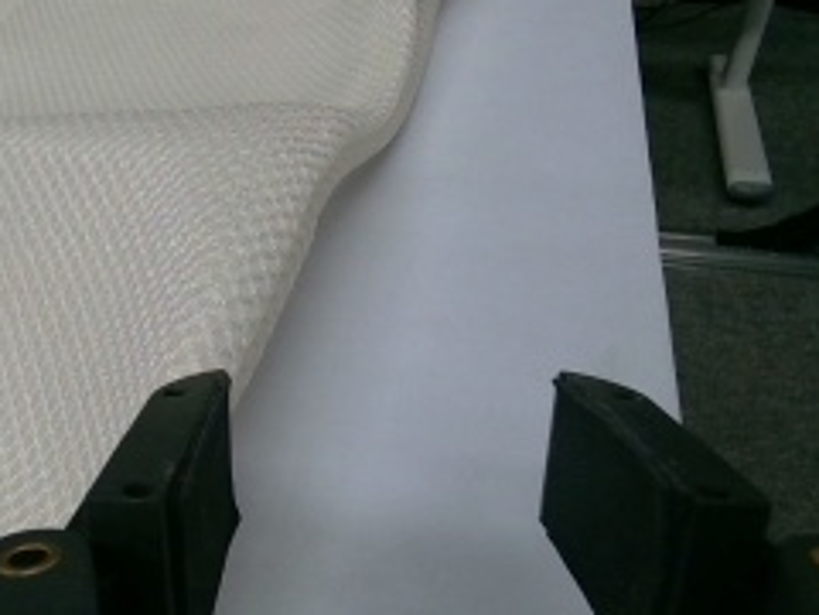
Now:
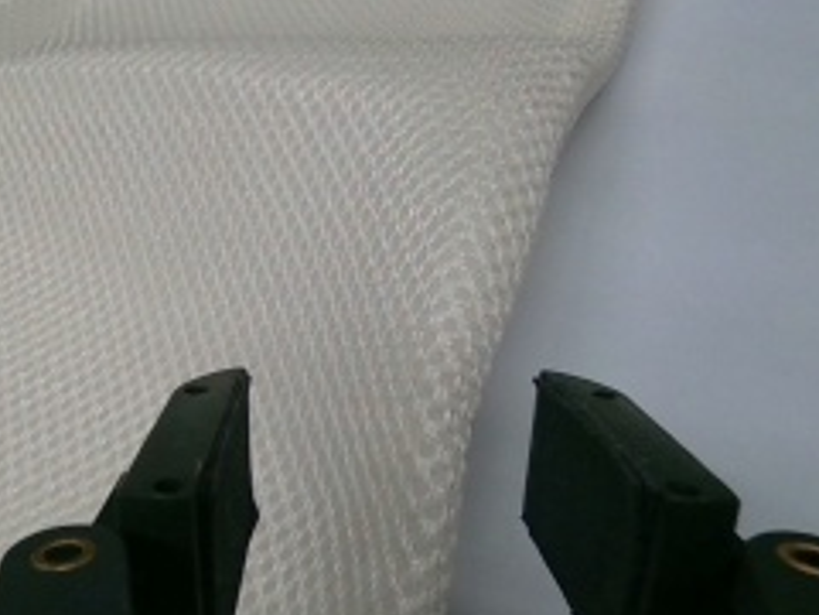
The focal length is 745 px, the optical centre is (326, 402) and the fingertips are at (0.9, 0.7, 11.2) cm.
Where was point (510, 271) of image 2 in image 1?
[265, 304]
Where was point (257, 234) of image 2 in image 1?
[44, 281]
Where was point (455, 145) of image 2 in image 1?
[213, 183]
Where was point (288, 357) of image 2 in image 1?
[65, 390]
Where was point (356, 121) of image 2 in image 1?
[132, 174]
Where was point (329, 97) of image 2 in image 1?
[110, 156]
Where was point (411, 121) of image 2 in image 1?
[178, 168]
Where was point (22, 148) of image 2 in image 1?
out of view
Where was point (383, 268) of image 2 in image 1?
[149, 301]
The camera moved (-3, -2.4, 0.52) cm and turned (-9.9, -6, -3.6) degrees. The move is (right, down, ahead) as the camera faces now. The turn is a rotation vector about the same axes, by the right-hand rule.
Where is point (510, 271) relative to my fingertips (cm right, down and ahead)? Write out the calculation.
In image 1: (265, 304)
Lens distortion: small
Without the rotation = (265, 304) rotated by (9.9, 6, 3.6) degrees = (353, 168)
Parallax in x = 353 - 510 = -157 px
Pixels from centre = 353 - 326 = 27 px
Depth = (focal length * move right - pixels from centre * move ahead) / parallax = (745 * (-3) - 27 * 0.52) / (-157) = (-2235 - 14.04) / (-157) = -2249.04 / (-157) = 14.3 cm
Right of the camera = (x - centre x) * depth / focal length = (510 - 326) * 14.3 / 745 = 3.5 cm
Down from the camera = (y - centre y) * depth / focal length = (271 - 402) * 14.3 / 745 = -2.5 cm
Offset = (right, down, depth) - fingertips = (3.5, -2.5, 14.3) - (0.9, 0.7, 11.2) = (2.6, -3.2, 3.1) cm
Between the fingers? no
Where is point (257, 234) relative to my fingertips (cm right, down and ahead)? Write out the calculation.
In image 1: (44, 281)
Lens distortion: small
Without the rotation = (44, 281) rotated by (9.9, 6, 3.6) degrees = (132, 135)
Parallax in x = 132 - 257 = -125 px
Pixels from centre = 132 - 326 = -194 px
Depth = (focal length * move right - pixels from centre * move ahead) / parallax = (745 * (-3) - (-194) * 0.52) / (-125) = (-2235 - (-100.88)) / (-125) = -2134.12 / (-125) = 17.1 cm
Right of the camera = (x - centre x) * depth / focal length = (257 - 326) * 17.1 / 745 = -1.6 cm
Down from the camera = (y - centre y) * depth / focal length = (234 - 402) * 17.1 / 745 = -3.9 cm
Offset = (right, down, depth) - fingertips = (-1.6, -3.9, 17.1) - (0.9, 0.7, 11.2) = (-2.5, -4.6, 5.9) cm
Between the fingers? no
